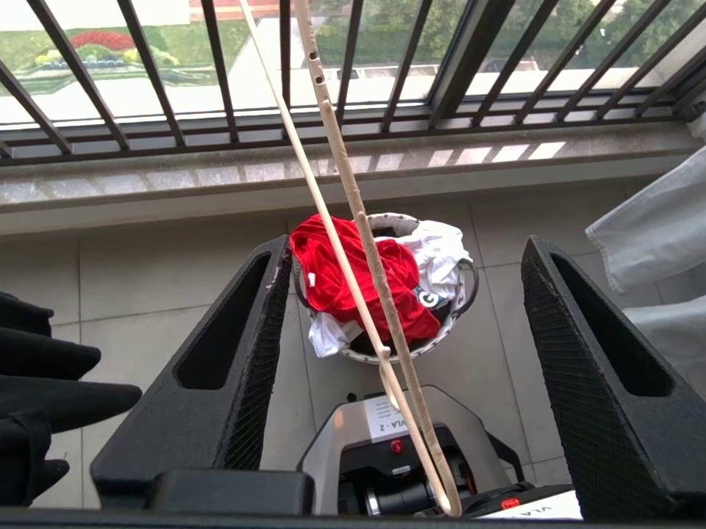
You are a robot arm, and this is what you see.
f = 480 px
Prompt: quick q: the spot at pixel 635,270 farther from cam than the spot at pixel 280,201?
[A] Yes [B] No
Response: [B] No

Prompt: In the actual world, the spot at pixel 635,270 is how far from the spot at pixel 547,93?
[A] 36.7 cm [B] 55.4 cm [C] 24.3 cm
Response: [B] 55.4 cm

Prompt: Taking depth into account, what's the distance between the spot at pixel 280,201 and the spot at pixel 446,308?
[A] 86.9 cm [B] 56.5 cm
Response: [B] 56.5 cm

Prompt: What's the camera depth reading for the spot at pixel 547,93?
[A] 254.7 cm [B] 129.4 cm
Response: [B] 129.4 cm

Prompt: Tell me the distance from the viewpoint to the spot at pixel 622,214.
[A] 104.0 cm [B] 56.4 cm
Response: [A] 104.0 cm

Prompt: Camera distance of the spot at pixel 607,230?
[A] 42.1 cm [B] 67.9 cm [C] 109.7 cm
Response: [C] 109.7 cm

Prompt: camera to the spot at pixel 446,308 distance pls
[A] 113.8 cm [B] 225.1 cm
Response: [A] 113.8 cm

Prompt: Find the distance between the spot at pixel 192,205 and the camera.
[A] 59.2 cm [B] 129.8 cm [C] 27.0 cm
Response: [B] 129.8 cm

